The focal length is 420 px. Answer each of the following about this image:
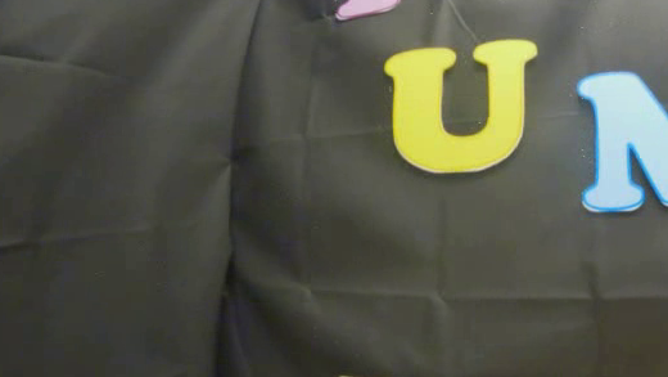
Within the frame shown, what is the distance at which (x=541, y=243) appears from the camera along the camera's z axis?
68.9cm

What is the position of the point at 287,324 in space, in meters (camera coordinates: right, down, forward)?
(-0.141, 0.374, 1.005)

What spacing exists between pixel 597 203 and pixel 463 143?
0.300 metres

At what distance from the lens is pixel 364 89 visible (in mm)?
945

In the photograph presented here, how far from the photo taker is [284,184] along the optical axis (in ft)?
3.398

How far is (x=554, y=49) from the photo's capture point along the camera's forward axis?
0.716 metres

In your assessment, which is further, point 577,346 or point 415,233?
point 415,233

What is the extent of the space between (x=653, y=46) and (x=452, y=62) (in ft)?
1.392

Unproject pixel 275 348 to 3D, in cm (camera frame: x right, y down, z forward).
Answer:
(-18.6, 45.1, 102.1)

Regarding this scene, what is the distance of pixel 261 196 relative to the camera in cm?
107.3

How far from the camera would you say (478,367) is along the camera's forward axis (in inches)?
28.66

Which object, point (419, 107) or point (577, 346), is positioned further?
point (419, 107)

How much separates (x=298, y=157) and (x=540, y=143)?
0.567 m

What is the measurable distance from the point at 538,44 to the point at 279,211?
2.413ft

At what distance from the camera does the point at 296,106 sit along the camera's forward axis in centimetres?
104.7

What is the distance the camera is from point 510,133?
742 mm

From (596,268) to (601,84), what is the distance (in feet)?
1.362

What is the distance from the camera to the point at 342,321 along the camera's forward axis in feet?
2.995

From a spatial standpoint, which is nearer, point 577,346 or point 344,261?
point 577,346

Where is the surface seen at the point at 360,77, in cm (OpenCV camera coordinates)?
(4.4, -29.3, 95.5)

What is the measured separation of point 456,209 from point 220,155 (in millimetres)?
679
